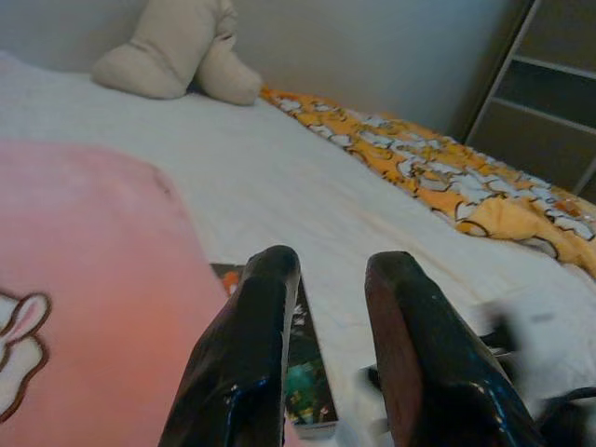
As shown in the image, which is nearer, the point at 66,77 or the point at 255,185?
the point at 255,185

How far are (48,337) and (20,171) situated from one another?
178 millimetres

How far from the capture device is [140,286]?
0.236 m

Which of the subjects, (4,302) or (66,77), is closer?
(4,302)

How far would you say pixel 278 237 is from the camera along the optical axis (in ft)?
1.888

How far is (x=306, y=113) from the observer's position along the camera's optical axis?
4.194 feet

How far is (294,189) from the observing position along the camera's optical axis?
74.6 cm

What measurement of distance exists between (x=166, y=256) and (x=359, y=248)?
39.2cm

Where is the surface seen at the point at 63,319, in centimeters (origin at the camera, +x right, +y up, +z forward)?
(-12.3, -4.9, 19.4)

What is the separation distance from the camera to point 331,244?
0.600m

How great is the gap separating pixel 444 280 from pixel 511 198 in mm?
623

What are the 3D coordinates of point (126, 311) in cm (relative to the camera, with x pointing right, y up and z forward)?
(-10.1, -5.0, 21.5)

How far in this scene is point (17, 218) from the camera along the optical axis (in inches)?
9.45

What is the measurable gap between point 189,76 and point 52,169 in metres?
0.857

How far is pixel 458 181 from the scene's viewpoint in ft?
3.560

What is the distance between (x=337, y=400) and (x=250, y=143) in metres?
0.664

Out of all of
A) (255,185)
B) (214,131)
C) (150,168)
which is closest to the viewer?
(150,168)

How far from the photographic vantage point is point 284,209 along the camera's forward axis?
66.2 centimetres

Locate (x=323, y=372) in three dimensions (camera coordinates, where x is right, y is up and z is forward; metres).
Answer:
(0.020, -0.143, 0.364)

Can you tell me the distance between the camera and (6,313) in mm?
183

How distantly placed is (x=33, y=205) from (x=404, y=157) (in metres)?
1.011

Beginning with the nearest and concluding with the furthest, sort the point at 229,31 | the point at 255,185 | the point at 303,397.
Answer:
1. the point at 303,397
2. the point at 255,185
3. the point at 229,31

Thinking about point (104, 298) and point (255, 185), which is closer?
point (104, 298)
